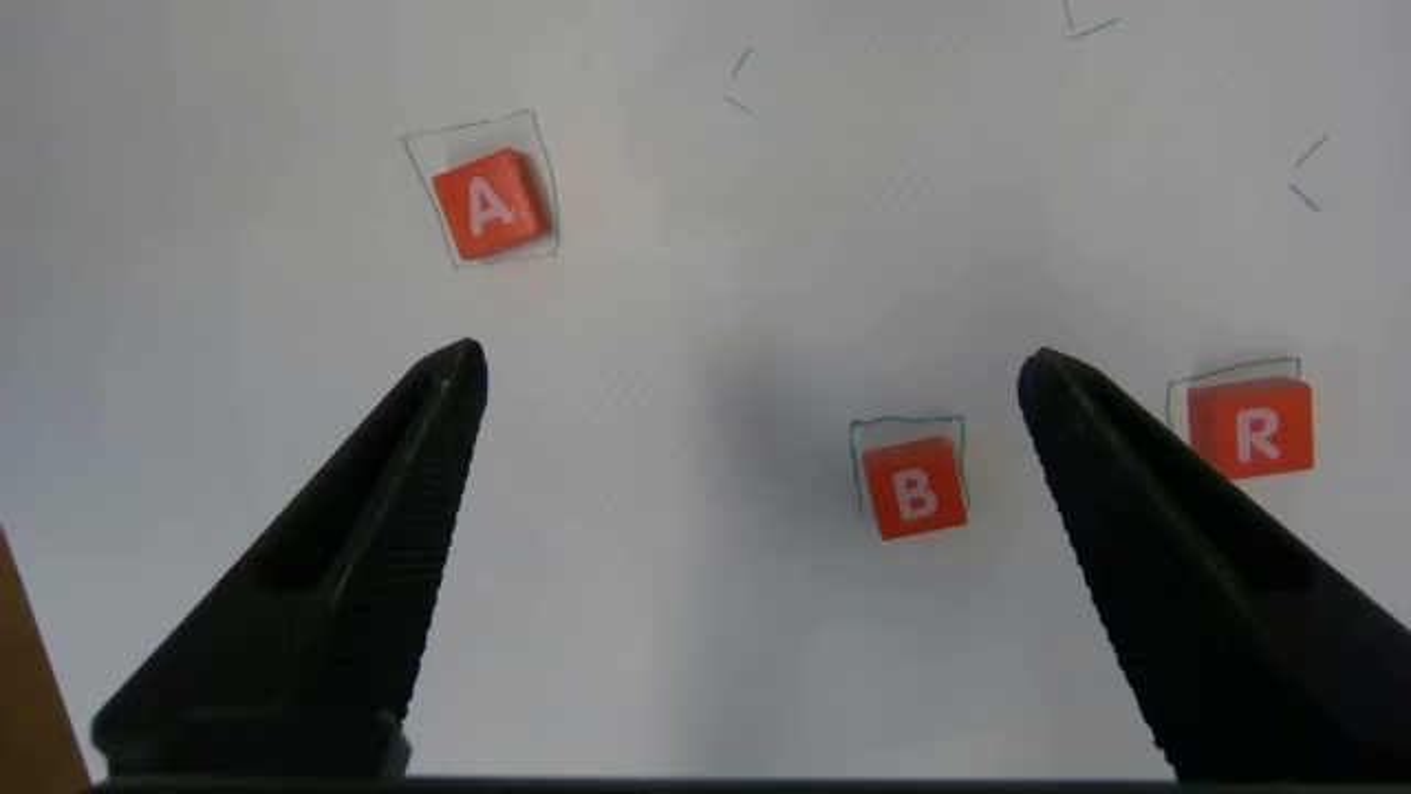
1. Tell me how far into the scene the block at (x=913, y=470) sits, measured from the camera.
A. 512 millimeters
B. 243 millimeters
B
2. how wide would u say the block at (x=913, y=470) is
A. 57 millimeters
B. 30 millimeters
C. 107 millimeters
B
